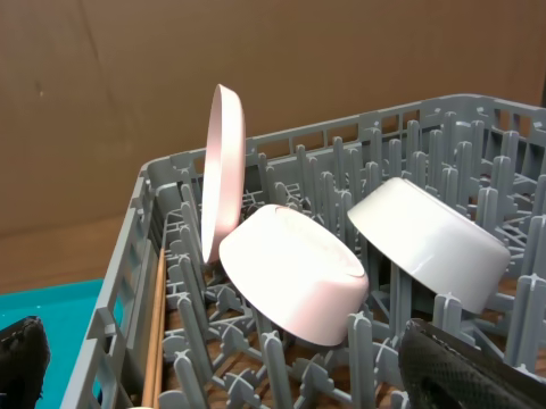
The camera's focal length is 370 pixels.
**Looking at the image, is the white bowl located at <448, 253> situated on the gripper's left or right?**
right

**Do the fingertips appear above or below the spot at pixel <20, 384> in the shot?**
above

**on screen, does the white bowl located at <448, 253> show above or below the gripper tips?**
above

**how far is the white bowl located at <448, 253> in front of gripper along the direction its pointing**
0.130 metres

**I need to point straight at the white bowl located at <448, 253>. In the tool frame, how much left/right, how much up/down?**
right 0.145 metres, down 0.057 metres

